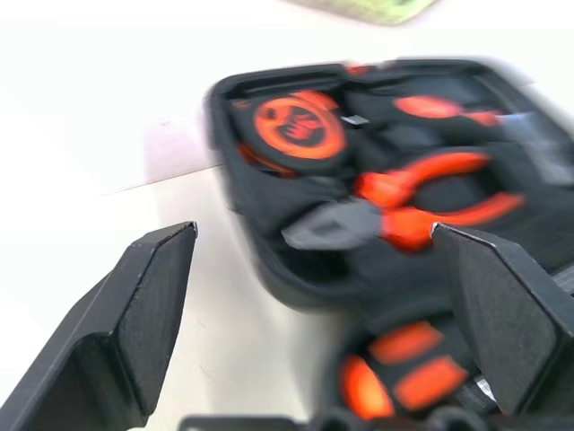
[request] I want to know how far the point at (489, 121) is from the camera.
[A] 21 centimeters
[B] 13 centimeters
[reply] [A]
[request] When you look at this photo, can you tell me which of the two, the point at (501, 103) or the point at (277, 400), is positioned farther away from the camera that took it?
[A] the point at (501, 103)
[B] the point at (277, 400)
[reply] [A]
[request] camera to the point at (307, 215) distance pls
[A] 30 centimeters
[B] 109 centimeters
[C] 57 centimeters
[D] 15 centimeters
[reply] [D]
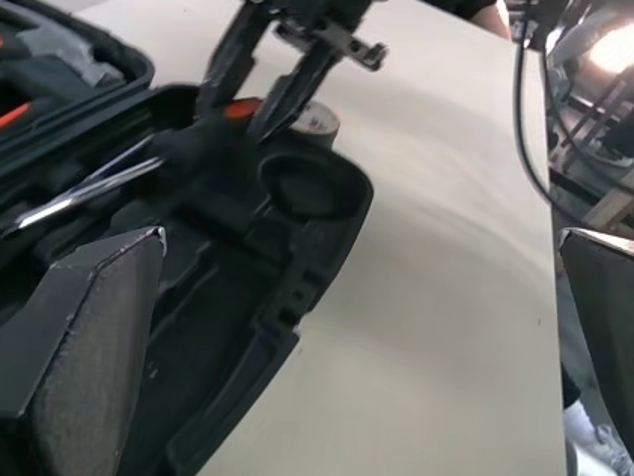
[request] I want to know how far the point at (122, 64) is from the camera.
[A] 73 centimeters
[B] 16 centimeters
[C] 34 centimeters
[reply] [C]
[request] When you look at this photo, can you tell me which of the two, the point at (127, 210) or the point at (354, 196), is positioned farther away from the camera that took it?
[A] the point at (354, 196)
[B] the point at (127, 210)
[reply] [A]
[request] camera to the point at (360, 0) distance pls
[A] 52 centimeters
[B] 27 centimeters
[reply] [B]
